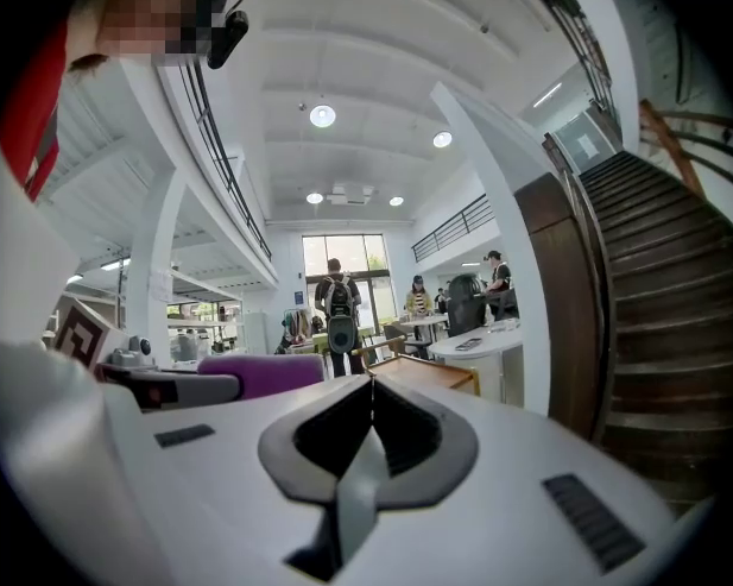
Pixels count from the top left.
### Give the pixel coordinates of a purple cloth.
(x=263, y=372)

